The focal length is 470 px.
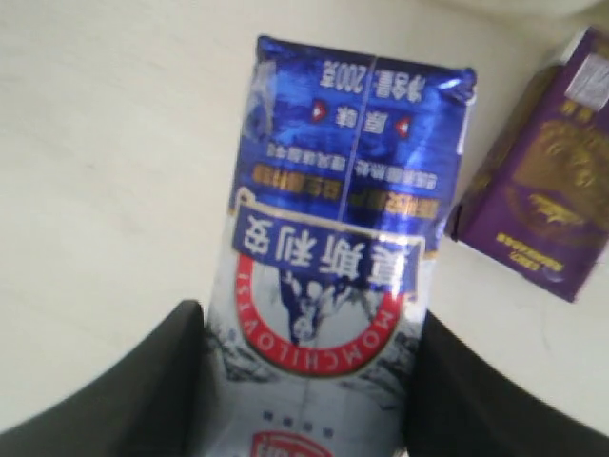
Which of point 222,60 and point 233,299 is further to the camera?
point 222,60

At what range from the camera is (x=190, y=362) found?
0.100 meters

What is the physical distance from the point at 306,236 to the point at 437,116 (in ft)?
0.104

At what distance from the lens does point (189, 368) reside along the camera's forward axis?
99 mm

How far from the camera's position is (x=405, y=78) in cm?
8.4

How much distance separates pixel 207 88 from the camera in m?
0.220

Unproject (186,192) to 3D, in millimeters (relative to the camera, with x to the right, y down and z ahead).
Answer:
(-57, -7, 227)

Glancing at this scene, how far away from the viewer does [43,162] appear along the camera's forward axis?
0.785ft

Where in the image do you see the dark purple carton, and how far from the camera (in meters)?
(542, 205), 0.170 meters

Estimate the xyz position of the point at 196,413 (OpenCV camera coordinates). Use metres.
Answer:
(-0.022, 0.043, 0.099)

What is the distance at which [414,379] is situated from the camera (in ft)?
0.322

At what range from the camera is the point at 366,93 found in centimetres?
8.4

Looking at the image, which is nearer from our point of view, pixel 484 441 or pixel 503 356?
pixel 484 441

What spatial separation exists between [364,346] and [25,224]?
221 millimetres

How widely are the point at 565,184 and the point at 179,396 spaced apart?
5.75 inches

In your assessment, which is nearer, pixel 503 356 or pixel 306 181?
pixel 306 181

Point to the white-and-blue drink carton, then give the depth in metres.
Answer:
(342, 228), 0.084 metres

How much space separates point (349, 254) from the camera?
0.278 ft

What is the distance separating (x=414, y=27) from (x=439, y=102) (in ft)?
0.435
